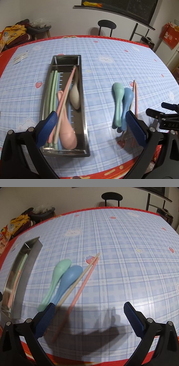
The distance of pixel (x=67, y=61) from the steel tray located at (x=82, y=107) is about 18.2 cm.
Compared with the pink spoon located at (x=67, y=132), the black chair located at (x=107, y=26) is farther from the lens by 70.2 cm.
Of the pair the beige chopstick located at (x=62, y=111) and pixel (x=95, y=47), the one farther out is pixel (x=95, y=47).
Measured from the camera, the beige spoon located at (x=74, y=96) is 19.8 cm away.
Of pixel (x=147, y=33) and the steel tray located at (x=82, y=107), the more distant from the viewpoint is pixel (x=147, y=33).
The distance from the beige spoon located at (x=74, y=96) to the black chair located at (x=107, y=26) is 110.0 cm.
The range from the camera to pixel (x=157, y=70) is 38.3 cm.
